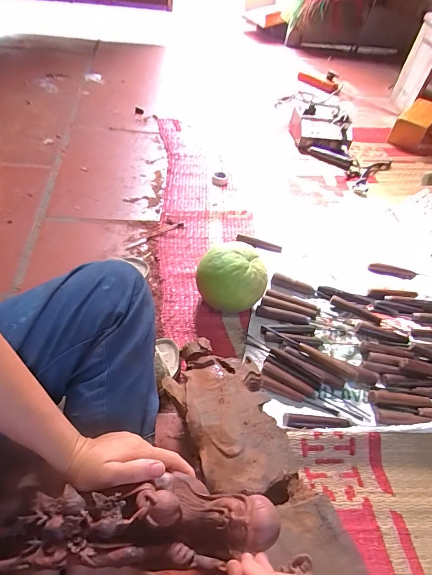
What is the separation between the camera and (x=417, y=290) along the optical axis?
0.826 metres

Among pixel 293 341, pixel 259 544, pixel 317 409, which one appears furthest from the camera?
pixel 293 341

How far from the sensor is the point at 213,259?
0.660 m

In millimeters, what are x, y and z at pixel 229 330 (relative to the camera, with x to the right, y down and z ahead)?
(25, 88, 695)

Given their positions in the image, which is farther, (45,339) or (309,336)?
(309,336)

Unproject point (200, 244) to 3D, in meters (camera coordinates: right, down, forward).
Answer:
(-0.039, -0.096, 0.869)

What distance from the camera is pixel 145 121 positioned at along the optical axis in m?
1.296

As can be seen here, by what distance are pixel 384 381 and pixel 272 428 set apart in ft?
0.928

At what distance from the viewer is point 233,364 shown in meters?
0.545

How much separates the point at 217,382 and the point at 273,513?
0.223m

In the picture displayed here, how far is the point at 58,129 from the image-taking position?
1.162m

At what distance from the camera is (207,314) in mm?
726

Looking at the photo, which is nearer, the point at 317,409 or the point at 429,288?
the point at 317,409

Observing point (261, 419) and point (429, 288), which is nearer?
point (261, 419)

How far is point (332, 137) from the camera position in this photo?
1303 millimetres

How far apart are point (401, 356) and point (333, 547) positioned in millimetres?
405

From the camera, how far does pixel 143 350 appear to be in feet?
1.483

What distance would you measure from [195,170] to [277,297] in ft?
1.755

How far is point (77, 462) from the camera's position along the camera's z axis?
1.079 ft

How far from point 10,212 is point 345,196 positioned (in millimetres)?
890

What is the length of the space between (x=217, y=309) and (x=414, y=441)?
0.402 m

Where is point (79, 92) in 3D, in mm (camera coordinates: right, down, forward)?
(-503, -696, 1372)

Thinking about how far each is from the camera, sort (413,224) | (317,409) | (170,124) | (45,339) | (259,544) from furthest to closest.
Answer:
(170,124) → (413,224) → (317,409) → (45,339) → (259,544)
